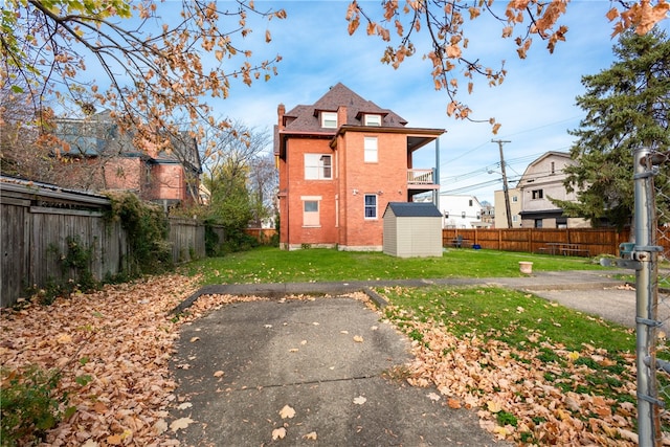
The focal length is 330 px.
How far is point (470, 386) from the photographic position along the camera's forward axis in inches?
141

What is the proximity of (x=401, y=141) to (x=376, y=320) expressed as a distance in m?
15.3

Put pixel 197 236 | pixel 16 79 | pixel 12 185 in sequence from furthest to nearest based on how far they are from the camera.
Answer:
pixel 197 236
pixel 12 185
pixel 16 79

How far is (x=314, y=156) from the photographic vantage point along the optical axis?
21500mm

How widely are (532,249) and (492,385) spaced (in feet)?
74.7

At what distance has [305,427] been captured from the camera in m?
2.91

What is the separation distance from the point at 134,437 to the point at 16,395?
35.8 inches

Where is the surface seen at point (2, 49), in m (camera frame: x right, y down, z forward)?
(-4.22, -2.21, 4.16)

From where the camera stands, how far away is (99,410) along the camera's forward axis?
296 cm

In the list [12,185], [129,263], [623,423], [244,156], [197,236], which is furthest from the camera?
[244,156]

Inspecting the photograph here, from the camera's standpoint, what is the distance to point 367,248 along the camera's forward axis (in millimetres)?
18922

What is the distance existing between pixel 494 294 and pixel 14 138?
32.6 feet

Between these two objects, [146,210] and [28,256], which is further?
[146,210]

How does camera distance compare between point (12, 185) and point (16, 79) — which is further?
point (12, 185)

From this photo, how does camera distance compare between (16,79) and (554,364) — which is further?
(16,79)

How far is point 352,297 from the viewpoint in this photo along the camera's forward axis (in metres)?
7.81

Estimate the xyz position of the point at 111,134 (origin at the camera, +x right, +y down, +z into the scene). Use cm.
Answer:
(-1284, -511, 1883)

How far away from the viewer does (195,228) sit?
55.9 ft

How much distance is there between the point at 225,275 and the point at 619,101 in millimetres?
20934

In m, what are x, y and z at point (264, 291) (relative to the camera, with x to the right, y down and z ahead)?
(-1.74, 1.67, 8.05)

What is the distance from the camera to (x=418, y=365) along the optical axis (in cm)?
406

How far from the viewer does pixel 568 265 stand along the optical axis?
14125 mm

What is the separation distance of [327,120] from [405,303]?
17551 mm
